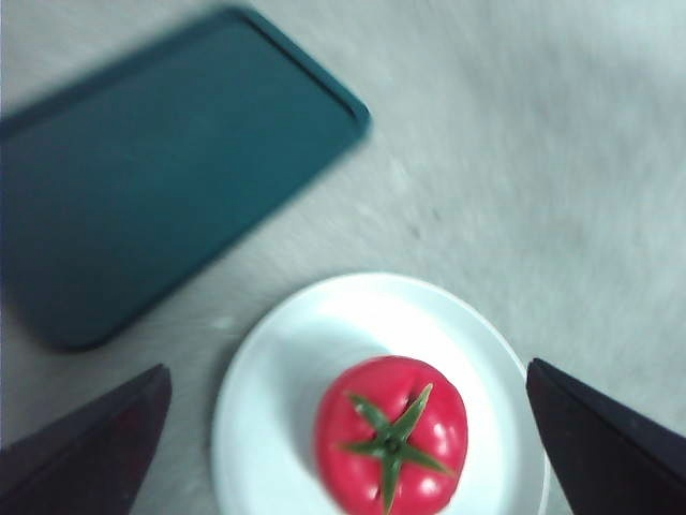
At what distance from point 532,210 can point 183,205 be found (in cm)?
26.0

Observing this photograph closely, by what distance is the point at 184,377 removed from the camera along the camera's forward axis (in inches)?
10.95

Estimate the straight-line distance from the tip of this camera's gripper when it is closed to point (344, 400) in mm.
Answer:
119

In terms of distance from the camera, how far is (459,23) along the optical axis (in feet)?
1.527

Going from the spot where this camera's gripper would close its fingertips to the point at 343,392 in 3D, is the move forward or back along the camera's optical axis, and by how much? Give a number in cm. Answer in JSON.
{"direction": "forward", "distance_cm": 11.4}

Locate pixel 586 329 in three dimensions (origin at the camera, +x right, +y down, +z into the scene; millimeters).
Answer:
(167, 51, 347)

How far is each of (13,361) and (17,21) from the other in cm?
26.0

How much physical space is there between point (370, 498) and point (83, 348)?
175mm

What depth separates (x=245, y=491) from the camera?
253 millimetres

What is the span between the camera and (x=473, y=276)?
347mm

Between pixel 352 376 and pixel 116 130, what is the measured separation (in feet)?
0.776

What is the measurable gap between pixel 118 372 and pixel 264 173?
0.158 metres

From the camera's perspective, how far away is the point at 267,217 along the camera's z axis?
33.0cm

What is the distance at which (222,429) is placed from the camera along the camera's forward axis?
0.257m

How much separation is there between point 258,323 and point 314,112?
174 mm

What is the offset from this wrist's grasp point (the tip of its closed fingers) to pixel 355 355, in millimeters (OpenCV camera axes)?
(2, 31, 177)

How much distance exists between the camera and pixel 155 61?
1.207 ft

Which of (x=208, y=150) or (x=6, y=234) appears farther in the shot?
(x=208, y=150)

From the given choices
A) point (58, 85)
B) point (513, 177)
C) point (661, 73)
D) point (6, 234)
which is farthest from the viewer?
point (661, 73)

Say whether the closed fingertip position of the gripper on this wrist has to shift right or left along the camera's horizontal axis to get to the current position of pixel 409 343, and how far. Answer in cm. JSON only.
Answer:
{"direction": "right", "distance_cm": 3.7}

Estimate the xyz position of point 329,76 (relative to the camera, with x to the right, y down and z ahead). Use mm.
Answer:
(-17, -145, 391)

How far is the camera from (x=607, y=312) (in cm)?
35.8

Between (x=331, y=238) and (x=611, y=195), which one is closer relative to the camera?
(x=331, y=238)

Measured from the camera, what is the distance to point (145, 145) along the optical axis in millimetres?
335

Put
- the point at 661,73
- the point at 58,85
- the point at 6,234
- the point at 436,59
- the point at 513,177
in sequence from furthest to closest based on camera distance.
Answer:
the point at 661,73 → the point at 436,59 → the point at 513,177 → the point at 58,85 → the point at 6,234

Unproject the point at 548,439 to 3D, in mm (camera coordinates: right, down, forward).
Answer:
(44, 41, 110)

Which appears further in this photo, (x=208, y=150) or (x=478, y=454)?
(x=208, y=150)
